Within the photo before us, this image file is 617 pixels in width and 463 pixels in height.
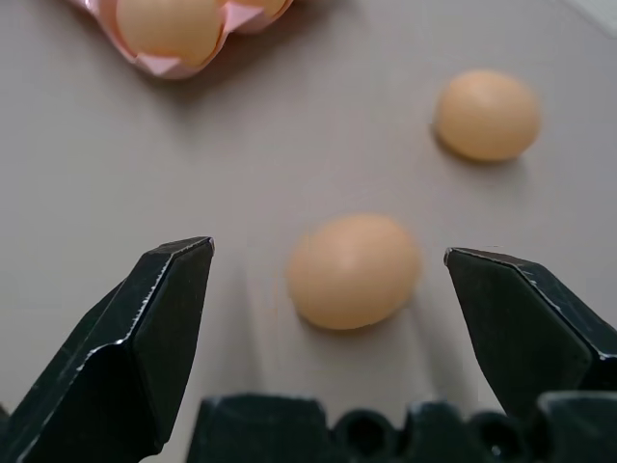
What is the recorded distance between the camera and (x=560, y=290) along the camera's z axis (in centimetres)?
6.7

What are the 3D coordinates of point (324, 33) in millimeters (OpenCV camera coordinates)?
(11, -106, 203)

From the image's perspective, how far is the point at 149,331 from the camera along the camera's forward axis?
0.06 meters

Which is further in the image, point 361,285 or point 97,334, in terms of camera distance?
point 361,285

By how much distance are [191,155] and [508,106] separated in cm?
13.4

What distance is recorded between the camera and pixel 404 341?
135mm

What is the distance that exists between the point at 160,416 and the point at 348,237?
0.08m

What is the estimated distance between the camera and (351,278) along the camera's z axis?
11.8 centimetres

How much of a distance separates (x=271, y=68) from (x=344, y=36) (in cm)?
4.9

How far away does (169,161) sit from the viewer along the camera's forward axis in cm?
15.9

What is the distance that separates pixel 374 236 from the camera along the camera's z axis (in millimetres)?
123

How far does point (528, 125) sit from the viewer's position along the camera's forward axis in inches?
6.33

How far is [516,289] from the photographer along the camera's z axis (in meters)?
0.07

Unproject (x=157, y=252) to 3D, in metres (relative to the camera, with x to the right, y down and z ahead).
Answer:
(-0.029, 0.004, 0.076)

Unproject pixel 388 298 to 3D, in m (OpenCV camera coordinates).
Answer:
(0.027, 0.022, 0.122)

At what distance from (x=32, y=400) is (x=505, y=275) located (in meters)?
0.08

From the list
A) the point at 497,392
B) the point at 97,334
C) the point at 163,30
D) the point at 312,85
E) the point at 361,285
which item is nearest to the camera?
the point at 97,334

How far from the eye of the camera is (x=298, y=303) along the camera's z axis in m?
0.13

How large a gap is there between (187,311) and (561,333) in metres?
0.07

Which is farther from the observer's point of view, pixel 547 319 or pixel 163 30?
pixel 163 30

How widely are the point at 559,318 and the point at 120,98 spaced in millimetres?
179

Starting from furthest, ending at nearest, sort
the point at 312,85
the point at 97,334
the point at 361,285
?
the point at 312,85 > the point at 361,285 > the point at 97,334

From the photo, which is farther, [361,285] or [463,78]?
[463,78]
